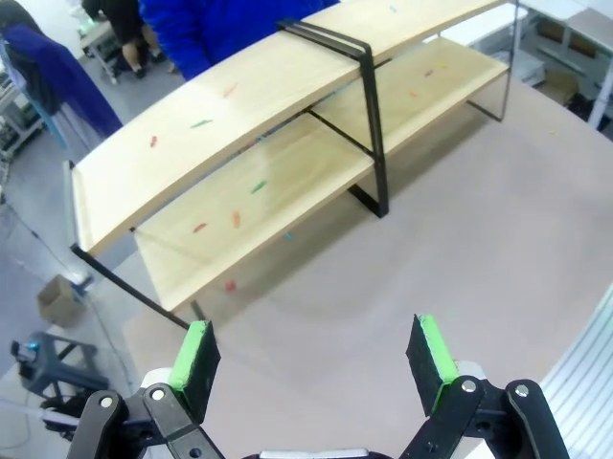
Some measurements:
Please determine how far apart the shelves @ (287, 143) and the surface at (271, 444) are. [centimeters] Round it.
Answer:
52 cm
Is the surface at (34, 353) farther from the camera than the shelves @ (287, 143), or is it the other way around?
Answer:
the surface at (34, 353)
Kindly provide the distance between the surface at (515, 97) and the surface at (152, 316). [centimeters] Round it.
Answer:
104 cm
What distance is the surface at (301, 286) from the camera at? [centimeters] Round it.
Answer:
64 cm
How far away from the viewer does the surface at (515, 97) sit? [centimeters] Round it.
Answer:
76 cm
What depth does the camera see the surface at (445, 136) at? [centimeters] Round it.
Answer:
74 cm
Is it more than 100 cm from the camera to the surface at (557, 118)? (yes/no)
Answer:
no
